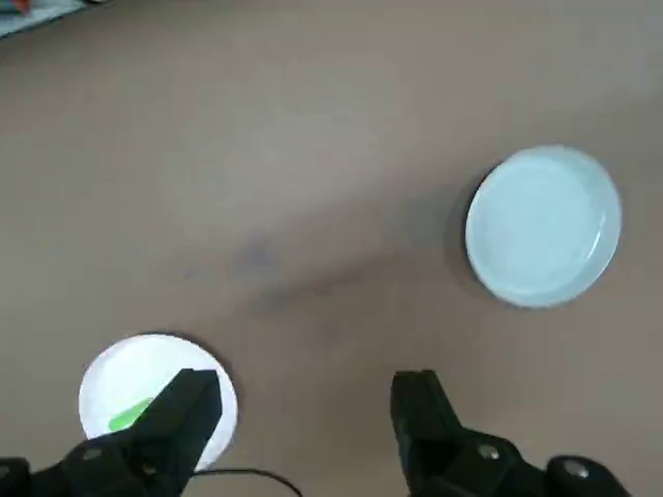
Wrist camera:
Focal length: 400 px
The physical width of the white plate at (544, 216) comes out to 7.3 inches.
